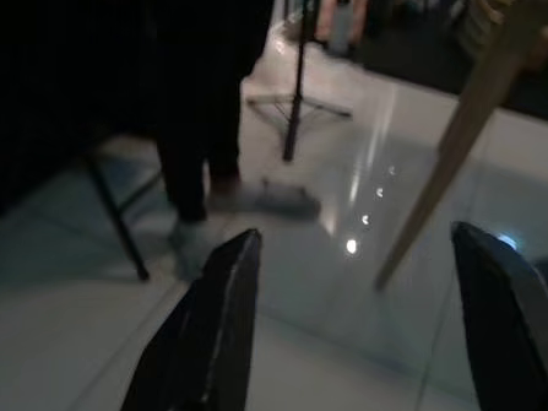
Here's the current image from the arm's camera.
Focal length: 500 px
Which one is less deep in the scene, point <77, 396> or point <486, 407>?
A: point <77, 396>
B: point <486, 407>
B: point <486, 407>
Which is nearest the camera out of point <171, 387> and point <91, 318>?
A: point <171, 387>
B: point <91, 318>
A: point <171, 387>
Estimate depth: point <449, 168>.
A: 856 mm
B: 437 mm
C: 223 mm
A: 856 mm
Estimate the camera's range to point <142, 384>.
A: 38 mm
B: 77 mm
B: 77 mm
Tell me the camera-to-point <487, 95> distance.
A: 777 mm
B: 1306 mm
A: 777 mm
